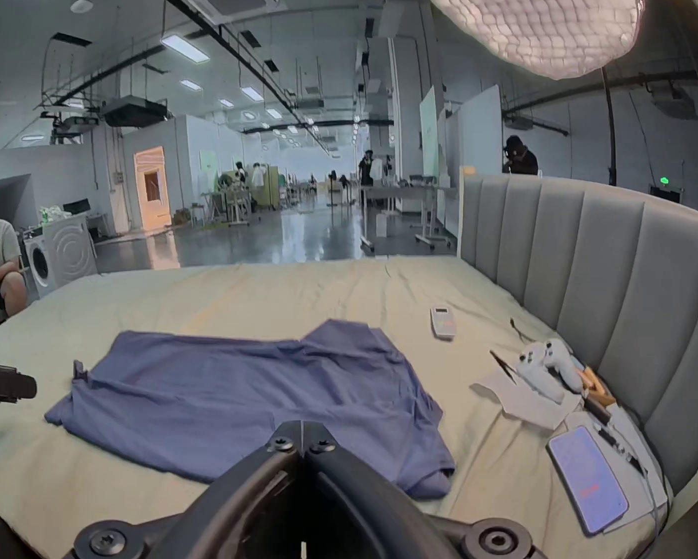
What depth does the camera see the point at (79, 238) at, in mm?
1947 millimetres

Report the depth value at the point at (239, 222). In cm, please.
556.8 centimetres

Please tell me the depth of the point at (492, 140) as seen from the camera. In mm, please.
2368 millimetres

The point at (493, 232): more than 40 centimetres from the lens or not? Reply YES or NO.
YES

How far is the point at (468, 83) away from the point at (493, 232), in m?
7.689 metres

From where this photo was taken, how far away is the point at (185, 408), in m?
0.364 metres

